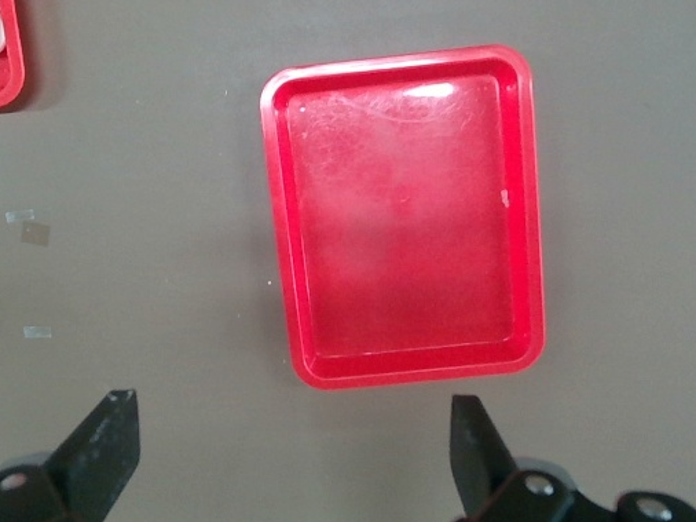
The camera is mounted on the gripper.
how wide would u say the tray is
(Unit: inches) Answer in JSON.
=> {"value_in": 10.4}
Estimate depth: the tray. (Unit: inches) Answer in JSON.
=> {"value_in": 22.0}
